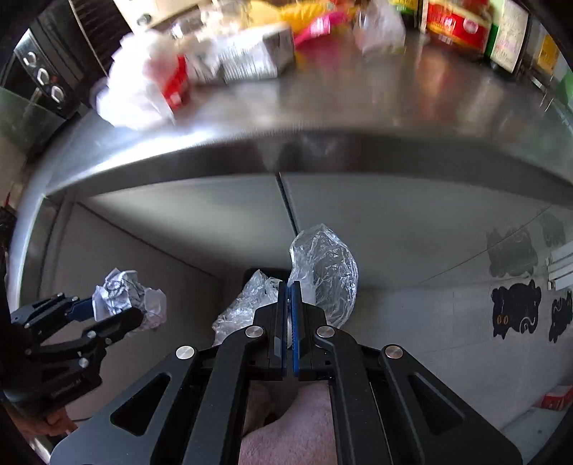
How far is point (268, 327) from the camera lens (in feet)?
0.272

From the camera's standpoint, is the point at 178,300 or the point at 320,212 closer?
the point at 320,212

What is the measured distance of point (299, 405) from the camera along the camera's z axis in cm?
45.9

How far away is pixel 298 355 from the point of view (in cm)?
6.9

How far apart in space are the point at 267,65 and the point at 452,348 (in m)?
1.081

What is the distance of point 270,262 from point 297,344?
0.428 meters

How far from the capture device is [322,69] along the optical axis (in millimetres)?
127

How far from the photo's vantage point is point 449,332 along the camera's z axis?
0.674m

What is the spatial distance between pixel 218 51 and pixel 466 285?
3.681 feet

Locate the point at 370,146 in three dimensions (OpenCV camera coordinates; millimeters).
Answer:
(45, -46, 103)

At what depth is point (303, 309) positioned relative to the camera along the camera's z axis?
3.71 inches

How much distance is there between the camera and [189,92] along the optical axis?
0.478 ft

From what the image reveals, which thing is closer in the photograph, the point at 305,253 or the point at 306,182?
the point at 305,253

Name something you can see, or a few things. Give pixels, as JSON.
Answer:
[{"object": "clear crumpled plastic bag", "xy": [324, 268]}, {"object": "oven", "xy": [43, 72]}]

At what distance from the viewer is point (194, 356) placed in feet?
0.202

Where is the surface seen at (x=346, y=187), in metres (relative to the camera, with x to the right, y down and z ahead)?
(0.057, -0.044, 0.197)

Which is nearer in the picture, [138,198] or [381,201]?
[381,201]

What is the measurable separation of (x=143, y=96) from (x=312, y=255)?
0.158 m
